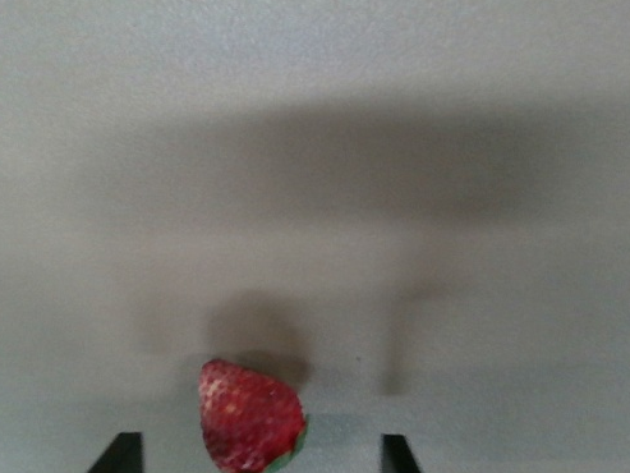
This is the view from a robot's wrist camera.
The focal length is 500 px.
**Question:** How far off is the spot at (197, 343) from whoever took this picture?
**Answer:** About 15.3 centimeters from the camera.

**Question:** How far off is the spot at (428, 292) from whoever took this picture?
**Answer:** About 14.1 centimeters from the camera.

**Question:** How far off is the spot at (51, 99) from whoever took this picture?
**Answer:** About 12.9 centimeters from the camera.

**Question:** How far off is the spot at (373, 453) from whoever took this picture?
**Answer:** About 16.4 centimeters from the camera.

